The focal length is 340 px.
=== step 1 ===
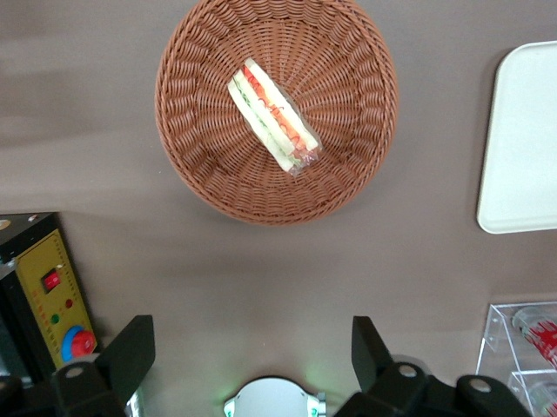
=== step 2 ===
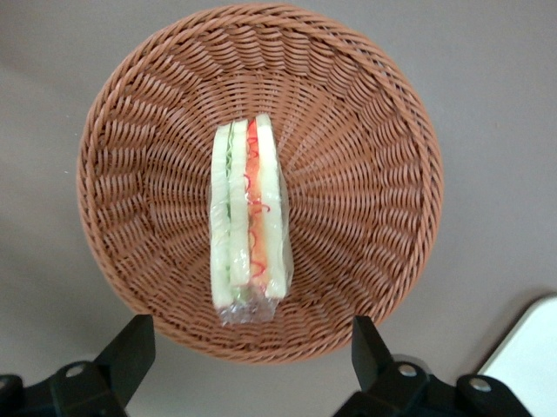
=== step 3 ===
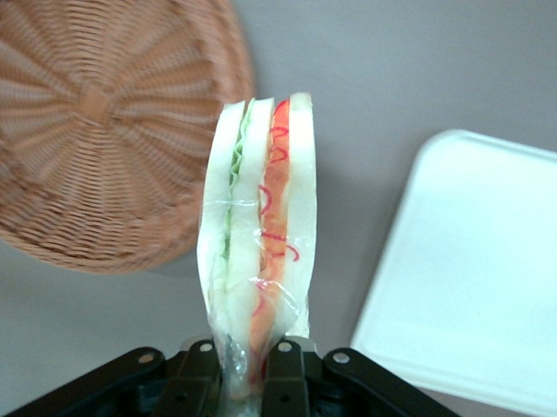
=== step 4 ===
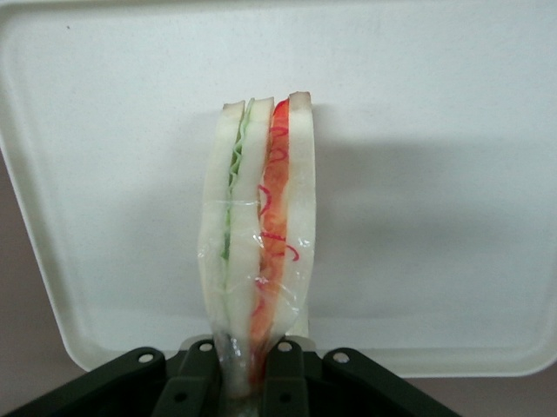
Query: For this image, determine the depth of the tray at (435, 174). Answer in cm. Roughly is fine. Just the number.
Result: 21
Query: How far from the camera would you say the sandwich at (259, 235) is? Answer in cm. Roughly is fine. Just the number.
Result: 14
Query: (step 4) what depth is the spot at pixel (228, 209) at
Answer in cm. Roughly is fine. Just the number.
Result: 15
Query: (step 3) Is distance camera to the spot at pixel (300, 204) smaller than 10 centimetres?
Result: no
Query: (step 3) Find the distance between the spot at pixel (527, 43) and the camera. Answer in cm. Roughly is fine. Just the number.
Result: 27
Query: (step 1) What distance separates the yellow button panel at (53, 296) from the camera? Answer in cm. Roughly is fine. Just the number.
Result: 49
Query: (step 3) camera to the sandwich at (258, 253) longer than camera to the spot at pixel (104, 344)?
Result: no
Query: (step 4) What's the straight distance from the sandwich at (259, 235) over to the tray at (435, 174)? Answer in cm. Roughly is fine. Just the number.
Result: 14
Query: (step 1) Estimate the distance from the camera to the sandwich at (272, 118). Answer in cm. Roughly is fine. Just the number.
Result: 37
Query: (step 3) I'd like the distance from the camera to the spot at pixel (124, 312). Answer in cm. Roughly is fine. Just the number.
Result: 38
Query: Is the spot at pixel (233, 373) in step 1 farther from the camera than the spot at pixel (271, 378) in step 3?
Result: yes
